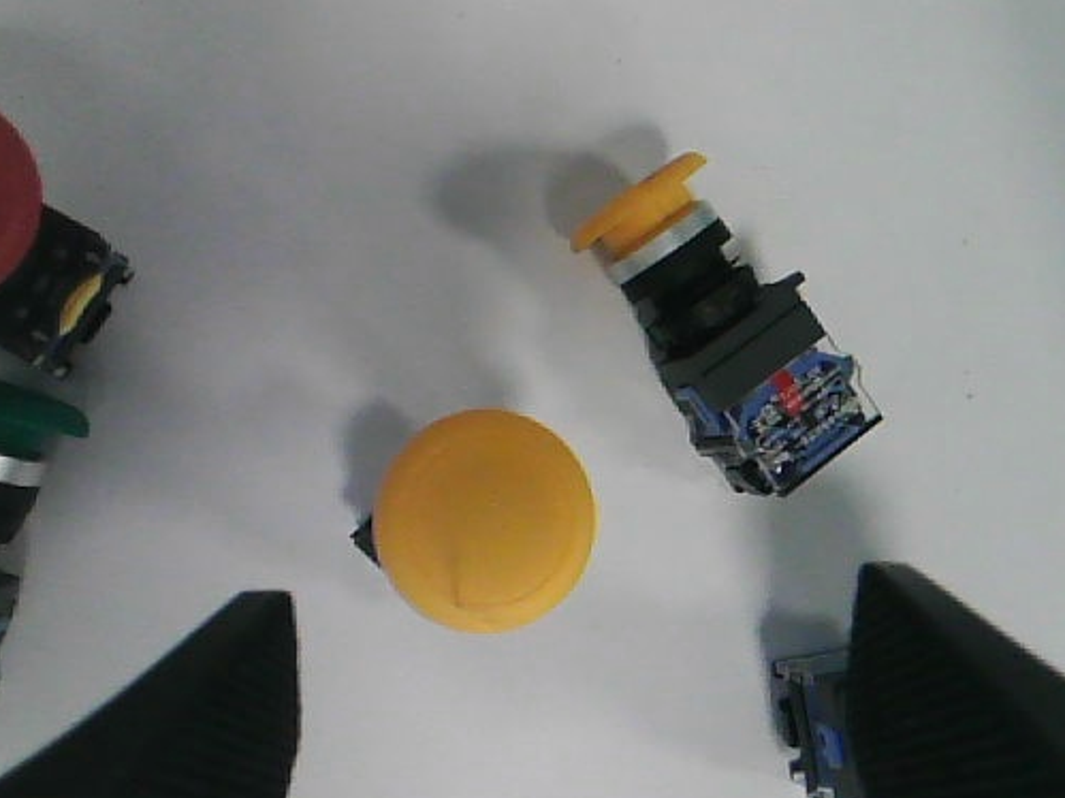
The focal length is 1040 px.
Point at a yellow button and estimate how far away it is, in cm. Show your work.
Position in the image: (483, 515)
Endpoints: (407, 599), (563, 444)
Size in the image = √((563 - 407)² + (599 - 444)²) = 220 px
Actual size ≈ 3.8 cm
Depth = focal length · actual size / size in the image = 1040 · 3.8 / 220 = 18.0 cm
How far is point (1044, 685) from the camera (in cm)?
8.2
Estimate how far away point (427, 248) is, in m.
0.271
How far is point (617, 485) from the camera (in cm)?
27.5
